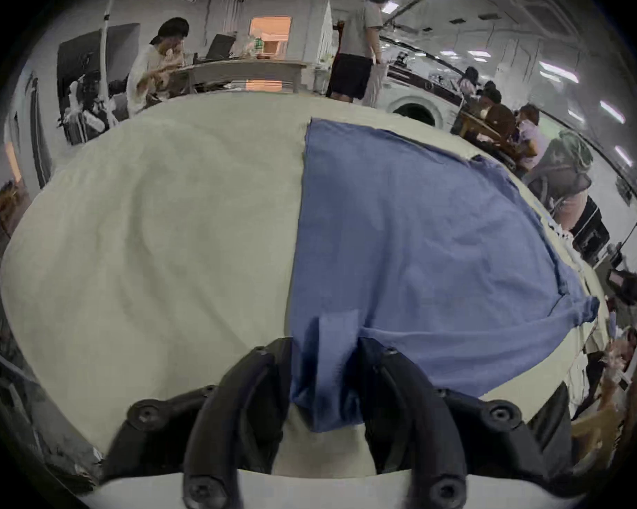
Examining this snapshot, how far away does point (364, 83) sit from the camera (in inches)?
49.28

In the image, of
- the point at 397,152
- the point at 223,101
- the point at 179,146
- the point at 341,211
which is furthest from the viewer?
the point at 223,101

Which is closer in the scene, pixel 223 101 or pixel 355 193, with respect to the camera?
pixel 355 193

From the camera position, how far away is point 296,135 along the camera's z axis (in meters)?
0.28

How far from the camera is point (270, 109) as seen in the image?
0.39 metres

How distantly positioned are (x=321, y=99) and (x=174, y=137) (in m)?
0.65

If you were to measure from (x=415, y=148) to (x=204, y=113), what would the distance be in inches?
18.87

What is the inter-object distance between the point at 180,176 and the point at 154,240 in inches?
3.69

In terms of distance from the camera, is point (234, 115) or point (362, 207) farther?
point (234, 115)

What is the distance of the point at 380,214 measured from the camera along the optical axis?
0.18 meters

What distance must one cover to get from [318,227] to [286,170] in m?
0.09

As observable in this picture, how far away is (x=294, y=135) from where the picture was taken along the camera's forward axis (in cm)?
27.7

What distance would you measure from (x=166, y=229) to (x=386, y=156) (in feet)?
0.96

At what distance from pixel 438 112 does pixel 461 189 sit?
1.22 metres

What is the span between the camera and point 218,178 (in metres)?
0.18

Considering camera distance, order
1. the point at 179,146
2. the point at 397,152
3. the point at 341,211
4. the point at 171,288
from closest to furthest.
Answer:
1. the point at 171,288
2. the point at 341,211
3. the point at 179,146
4. the point at 397,152

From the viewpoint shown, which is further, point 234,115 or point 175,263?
point 234,115

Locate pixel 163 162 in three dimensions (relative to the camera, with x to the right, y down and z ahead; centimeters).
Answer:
(-20.9, -12.4, 19.3)

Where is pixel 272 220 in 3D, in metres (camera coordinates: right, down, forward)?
(-0.037, -0.027, 0.157)

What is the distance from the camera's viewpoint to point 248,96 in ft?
1.76

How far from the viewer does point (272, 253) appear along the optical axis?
14.0 centimetres

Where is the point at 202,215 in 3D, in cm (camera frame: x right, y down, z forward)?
(-9.9, -3.3, 14.8)

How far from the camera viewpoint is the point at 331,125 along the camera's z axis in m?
0.30
